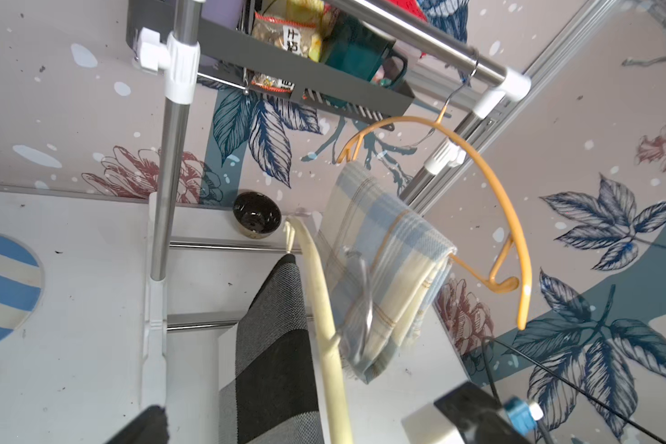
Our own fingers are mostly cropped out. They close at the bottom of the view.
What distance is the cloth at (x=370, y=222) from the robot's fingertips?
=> Around 385 mm, I'd say.
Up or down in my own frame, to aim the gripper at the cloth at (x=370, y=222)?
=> Go down.
